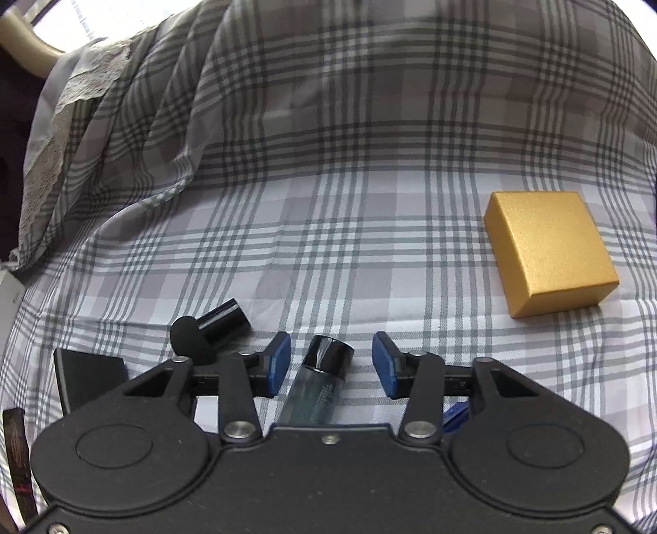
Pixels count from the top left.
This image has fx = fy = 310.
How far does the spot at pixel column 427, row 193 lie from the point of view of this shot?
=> 249 mm
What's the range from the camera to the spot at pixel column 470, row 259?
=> 212 mm
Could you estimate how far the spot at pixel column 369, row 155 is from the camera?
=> 267 mm
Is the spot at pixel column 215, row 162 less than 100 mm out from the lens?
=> no
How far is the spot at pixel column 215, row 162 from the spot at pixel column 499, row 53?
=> 287 mm
